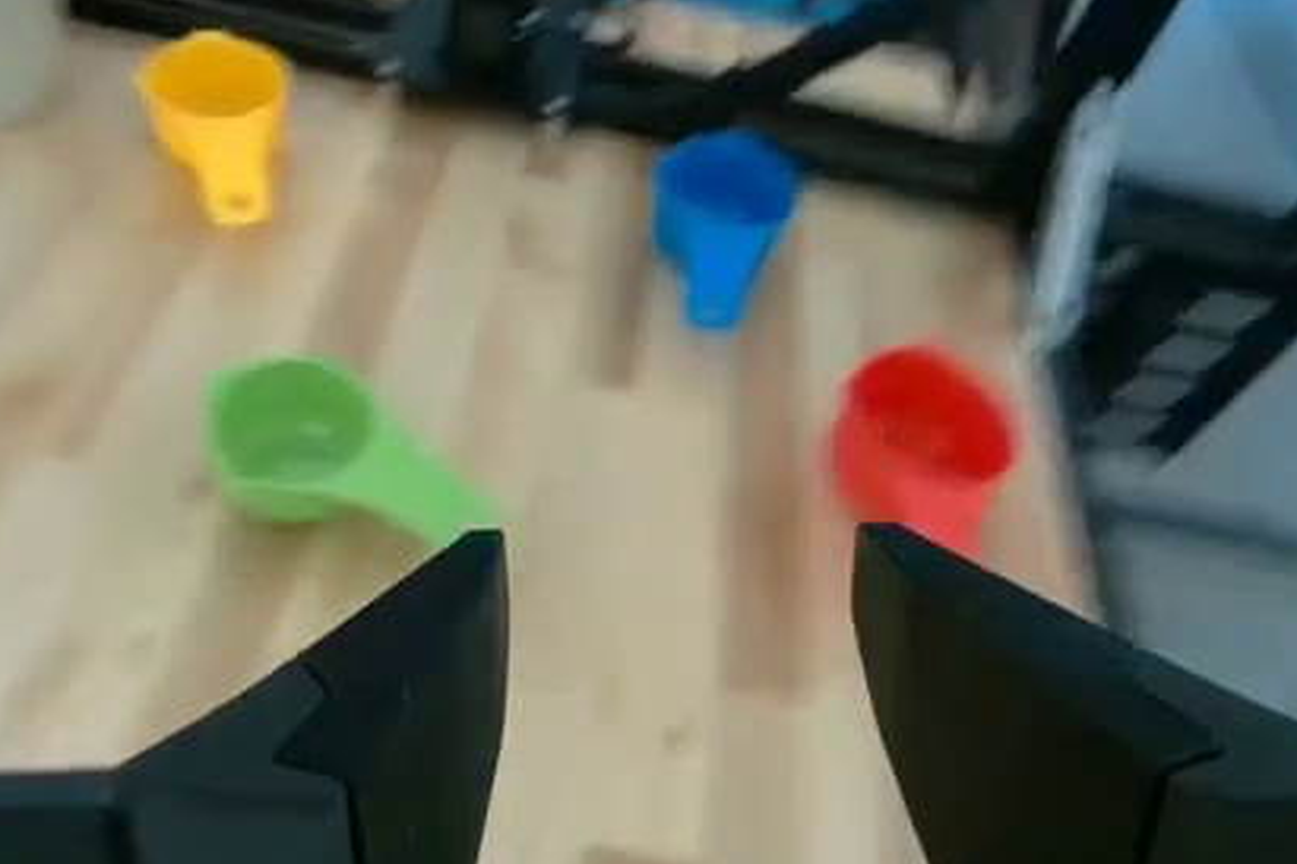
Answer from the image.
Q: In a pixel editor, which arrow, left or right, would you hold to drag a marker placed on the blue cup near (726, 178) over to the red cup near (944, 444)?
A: right
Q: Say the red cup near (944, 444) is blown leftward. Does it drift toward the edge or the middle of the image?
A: the middle
